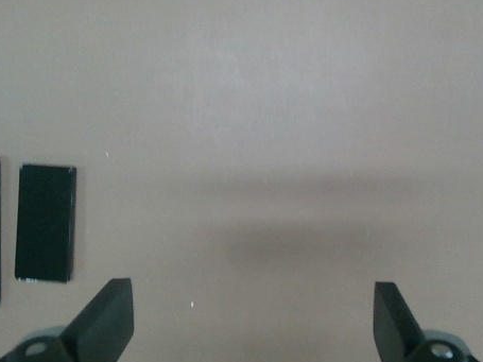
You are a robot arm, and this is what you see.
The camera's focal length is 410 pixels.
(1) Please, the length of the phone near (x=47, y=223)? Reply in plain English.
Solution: Estimated 0.155 m.
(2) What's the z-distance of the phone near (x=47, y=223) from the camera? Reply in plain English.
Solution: Looks like 0.543 m.
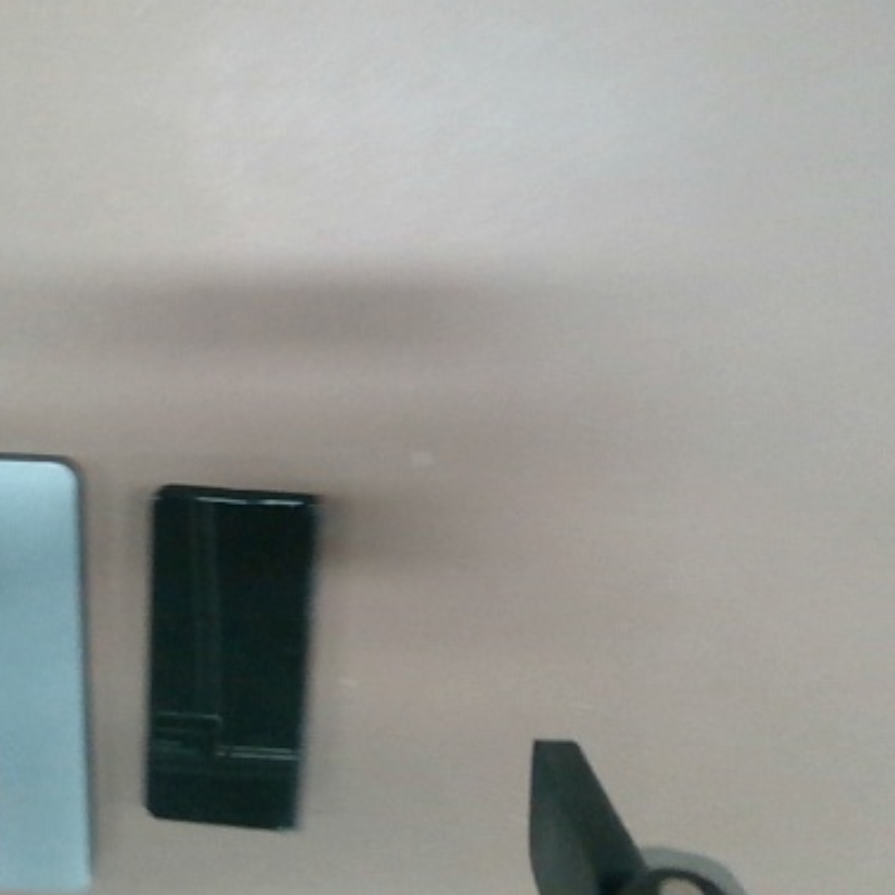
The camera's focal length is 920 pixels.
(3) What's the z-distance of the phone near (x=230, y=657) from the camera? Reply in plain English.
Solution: Looks like 0.403 m.
